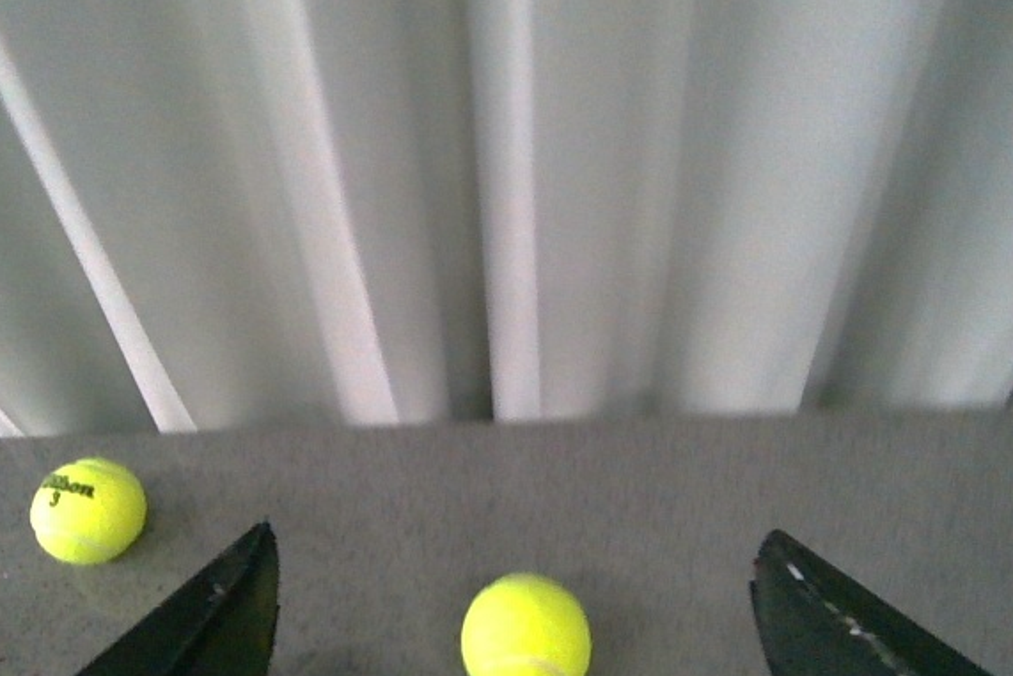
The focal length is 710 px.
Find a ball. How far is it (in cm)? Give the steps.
Location: (527, 644)
Opposite edges: (462, 644), (589, 644)
Apparent size = 589 - 462 = 127 px
Actual size ≈ 6.6 cm
Distance from the camera = focal length * actual size / apparent size = 710 * 6.6 / 127 = 36.9 cm
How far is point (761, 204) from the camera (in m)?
0.442
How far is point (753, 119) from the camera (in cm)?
41.2
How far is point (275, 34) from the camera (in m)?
0.375
